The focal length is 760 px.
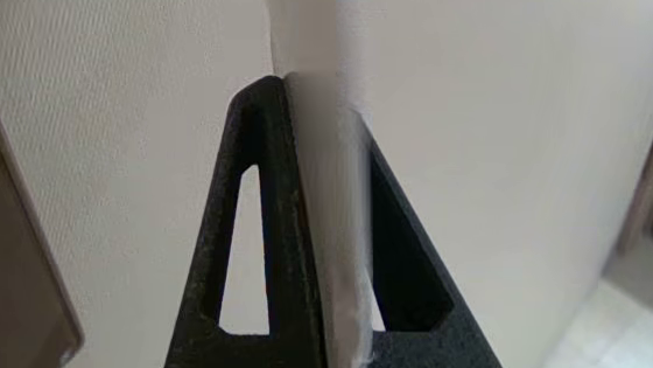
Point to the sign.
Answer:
[323, 171]

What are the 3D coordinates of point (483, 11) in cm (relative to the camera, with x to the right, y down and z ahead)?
(10.5, -11.9, 53.2)

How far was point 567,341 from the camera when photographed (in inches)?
46.45

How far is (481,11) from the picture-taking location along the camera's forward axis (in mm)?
528

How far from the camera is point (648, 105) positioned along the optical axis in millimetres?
1008

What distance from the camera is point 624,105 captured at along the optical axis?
92.0 cm

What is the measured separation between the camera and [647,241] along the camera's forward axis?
50.64 inches

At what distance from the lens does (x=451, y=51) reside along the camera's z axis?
524 mm

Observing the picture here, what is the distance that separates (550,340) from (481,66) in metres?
0.694

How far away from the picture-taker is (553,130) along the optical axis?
2.519 feet

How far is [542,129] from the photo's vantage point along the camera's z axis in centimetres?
74.4

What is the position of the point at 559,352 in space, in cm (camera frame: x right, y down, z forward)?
(32.9, 23.8, 116.9)

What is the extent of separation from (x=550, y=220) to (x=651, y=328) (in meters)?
0.402
